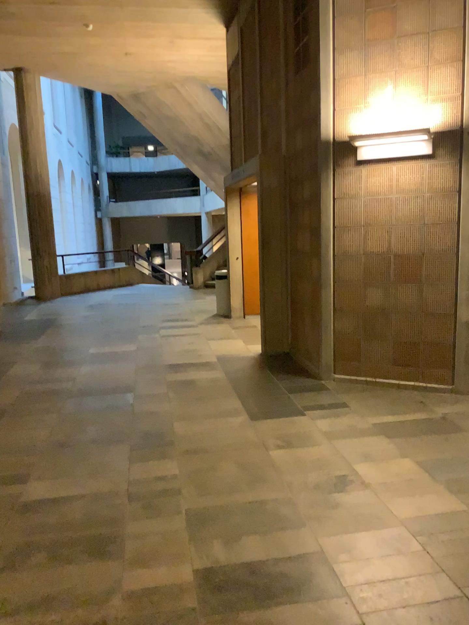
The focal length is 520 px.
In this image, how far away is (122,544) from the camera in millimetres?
2449

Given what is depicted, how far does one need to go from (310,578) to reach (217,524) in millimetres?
569

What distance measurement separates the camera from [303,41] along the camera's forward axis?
15.5 ft

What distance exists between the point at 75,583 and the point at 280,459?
58.2 inches

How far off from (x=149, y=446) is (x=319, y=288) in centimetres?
222

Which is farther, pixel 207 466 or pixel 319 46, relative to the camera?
pixel 319 46

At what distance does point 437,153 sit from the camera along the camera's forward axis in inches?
167

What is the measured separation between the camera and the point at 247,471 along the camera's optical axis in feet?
10.3

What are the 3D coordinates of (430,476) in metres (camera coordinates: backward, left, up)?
(-2.99, -1.13, -0.98)

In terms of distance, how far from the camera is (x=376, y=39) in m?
4.30

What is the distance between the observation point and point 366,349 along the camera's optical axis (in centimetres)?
477

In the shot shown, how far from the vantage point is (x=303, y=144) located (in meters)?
4.95

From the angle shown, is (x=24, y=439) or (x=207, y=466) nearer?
(x=207, y=466)

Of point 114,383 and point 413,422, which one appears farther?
point 114,383

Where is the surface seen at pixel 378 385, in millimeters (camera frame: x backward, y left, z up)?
(-4621, -1294, -715)

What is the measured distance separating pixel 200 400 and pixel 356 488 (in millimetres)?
1820

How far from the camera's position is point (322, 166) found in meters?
4.63

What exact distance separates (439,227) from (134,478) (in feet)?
10.2

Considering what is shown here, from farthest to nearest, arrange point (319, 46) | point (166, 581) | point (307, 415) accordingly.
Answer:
point (319, 46) → point (307, 415) → point (166, 581)

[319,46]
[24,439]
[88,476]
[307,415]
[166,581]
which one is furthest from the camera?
[319,46]

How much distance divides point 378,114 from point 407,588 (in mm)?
3599

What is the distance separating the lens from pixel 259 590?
6.92 feet

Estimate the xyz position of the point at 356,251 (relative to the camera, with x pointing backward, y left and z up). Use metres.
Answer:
(-4.67, -1.11, 0.49)
